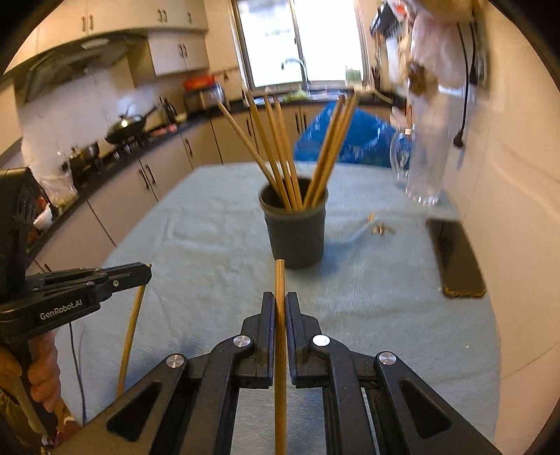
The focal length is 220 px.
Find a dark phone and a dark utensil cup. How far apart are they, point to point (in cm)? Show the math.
Dark phone: pixel (455, 259), depth ≈ 24.1 cm
Dark utensil cup: pixel (296, 231), depth ≈ 24.4 cm
Offset across the image ≈ 25.2 cm
Depth offset = 24.4 − 24.1 = 0.3 cm
Straight-line distance = √(offset across the image² + depth offset²) = √(25.2² + 0.3²) = 25.2 cm
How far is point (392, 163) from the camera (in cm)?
38.5
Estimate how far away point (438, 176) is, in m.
0.314
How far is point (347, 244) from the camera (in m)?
0.312
